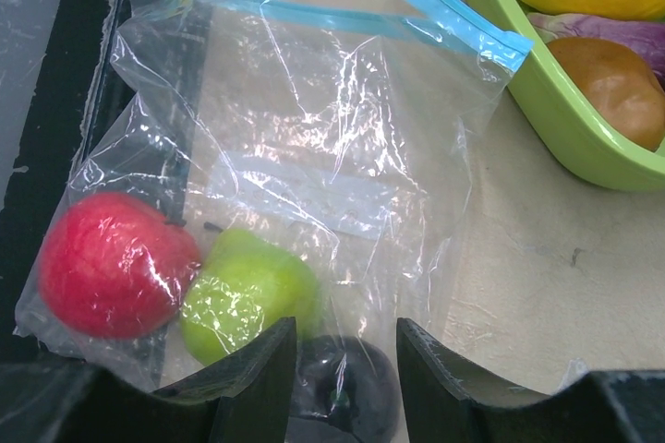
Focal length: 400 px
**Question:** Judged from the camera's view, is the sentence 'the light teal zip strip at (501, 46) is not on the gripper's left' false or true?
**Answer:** true

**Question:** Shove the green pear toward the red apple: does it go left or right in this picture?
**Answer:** left

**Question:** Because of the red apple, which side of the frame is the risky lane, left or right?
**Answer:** left

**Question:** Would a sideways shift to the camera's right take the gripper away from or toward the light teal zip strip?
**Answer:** toward

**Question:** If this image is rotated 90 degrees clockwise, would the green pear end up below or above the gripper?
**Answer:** above

